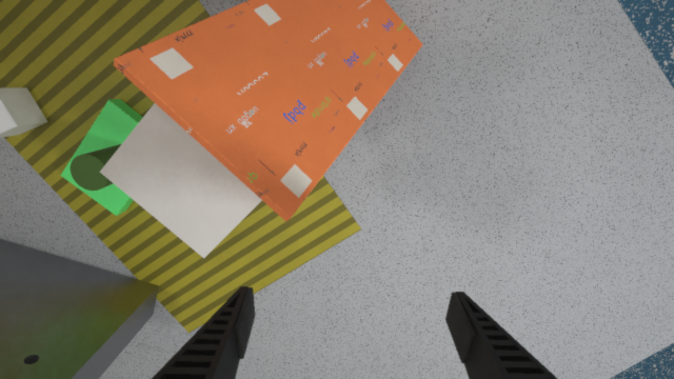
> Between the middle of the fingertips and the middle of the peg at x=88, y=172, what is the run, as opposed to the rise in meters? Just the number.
0.232
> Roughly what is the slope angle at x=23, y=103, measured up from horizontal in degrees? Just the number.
90
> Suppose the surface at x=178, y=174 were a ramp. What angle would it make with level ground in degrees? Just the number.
0
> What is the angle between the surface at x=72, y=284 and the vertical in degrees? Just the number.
0
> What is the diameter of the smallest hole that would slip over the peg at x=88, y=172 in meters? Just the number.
0.033
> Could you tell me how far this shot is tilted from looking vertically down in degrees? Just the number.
17
